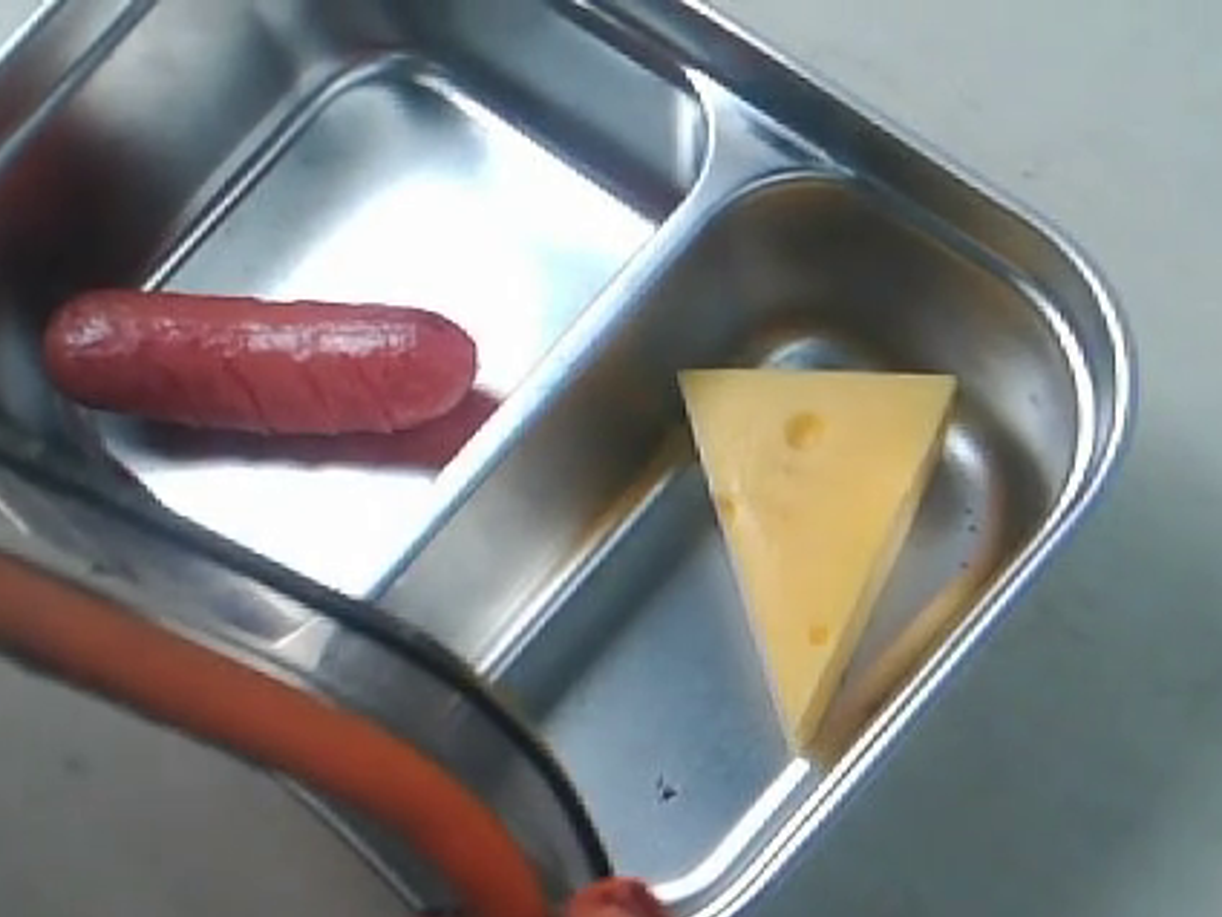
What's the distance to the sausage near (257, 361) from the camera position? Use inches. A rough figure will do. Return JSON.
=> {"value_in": 12}
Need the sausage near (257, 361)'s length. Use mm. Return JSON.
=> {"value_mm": 94}
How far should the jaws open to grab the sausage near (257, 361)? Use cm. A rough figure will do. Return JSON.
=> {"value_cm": 3}
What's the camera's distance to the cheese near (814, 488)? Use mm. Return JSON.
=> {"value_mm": 259}
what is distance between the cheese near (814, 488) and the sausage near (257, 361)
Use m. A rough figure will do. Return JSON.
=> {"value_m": 0.12}
